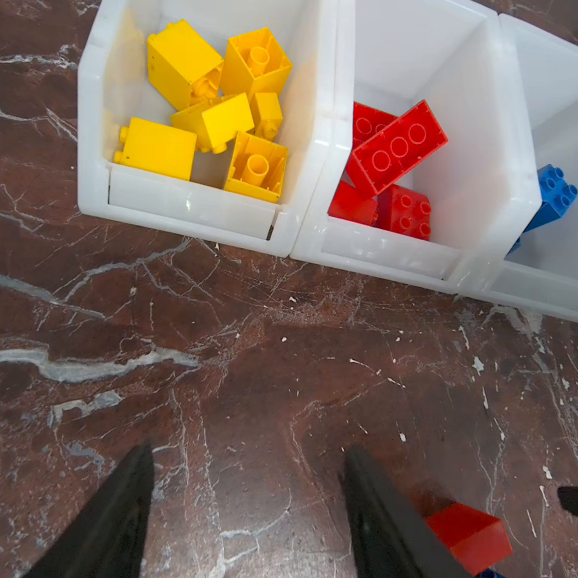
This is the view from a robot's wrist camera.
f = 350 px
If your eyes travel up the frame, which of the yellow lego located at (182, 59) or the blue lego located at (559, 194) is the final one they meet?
the yellow lego
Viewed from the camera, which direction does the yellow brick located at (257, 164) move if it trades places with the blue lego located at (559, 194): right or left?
right
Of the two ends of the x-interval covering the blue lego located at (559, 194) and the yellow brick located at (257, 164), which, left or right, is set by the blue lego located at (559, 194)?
right
